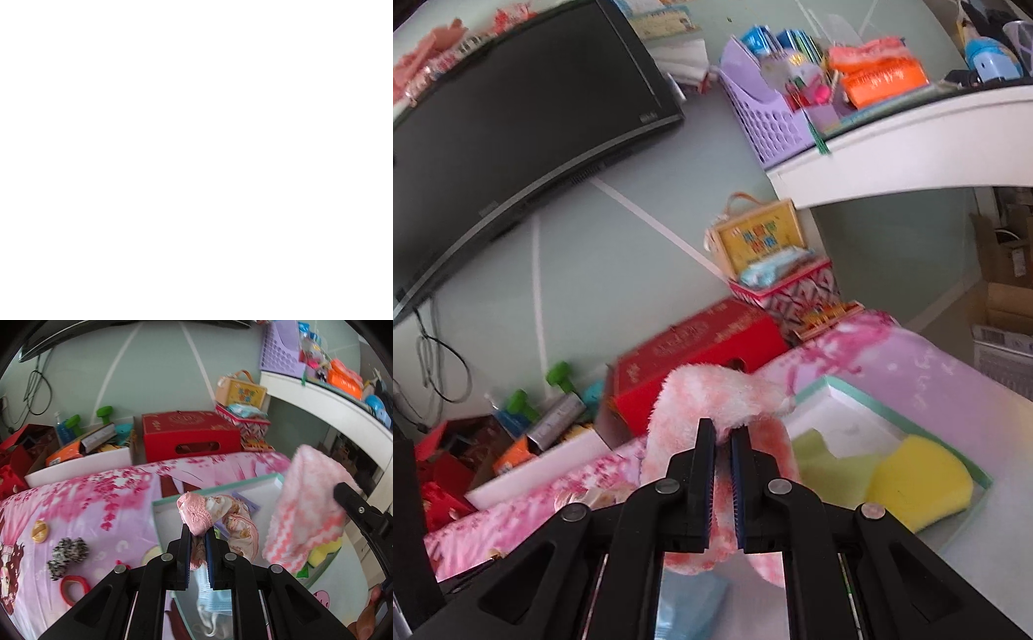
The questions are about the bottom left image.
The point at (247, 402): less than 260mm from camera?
no
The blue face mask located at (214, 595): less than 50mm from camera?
no
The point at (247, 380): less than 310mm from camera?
no
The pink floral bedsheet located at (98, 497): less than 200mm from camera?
no
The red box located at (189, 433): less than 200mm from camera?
no
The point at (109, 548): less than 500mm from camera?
yes
